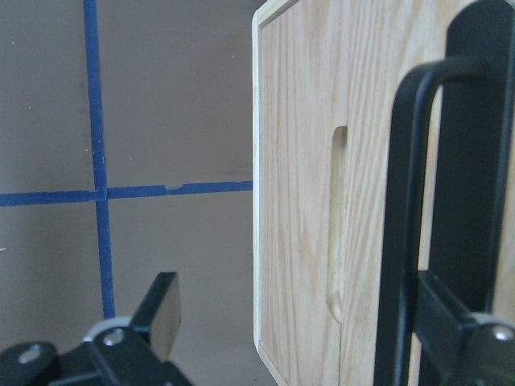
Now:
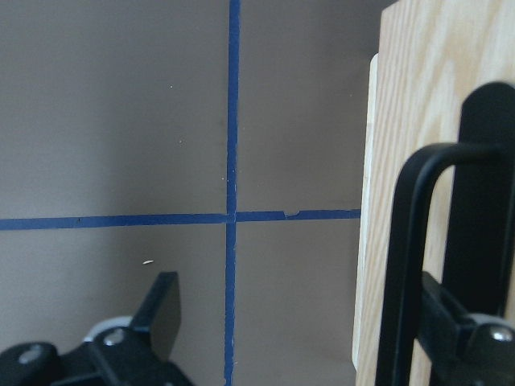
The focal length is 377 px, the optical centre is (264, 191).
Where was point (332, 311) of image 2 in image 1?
[228, 292]
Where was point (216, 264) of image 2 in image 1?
[86, 249]
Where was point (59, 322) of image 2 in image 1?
out of view
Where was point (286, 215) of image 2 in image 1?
[168, 189]
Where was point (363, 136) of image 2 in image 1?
[250, 101]
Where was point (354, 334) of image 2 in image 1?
[254, 315]
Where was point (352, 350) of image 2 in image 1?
[253, 332]
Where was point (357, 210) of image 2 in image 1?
[249, 182]
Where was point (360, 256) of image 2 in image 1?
[255, 232]
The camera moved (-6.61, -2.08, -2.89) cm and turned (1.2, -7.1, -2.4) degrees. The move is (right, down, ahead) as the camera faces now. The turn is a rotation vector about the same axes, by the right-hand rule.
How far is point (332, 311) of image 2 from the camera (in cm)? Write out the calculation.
Same point in image 1: (228, 292)
Lens distortion: small
Corrected for the turn = (228, 292) rotated by (-1.2, 7.1, 2.4) degrees = (270, 299)
Shift in x = 270 - 332 = -62 px
Pixels from centre = 270 - 264 = 6 px
Depth = (focal length * move right - pixels from centre * move ahead) / shift = (377 * (-6.61) - 6 * (-2.89)) / (-62) = (-2491.97 - (-17.34)) / (-62) = -2474.63 / (-62) = 39.9 cm
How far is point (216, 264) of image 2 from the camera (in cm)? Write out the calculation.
Same point in image 1: (86, 249)
Lens distortion: small
Corrected for the turn = (86, 249) rotated by (-1.2, 7.1, 2.4) degrees = (137, 248)
Shift in x = 137 - 216 = -79 px
Pixels from centre = 137 - 264 = -127 px
Depth = (focal length * move right - pixels from centre * move ahead) / shift = (377 * (-6.61) - (-127) * (-2.89)) / (-79) = (-2491.97 - 367.03) / (-79) = -2859 / (-79) = 36.2 cm
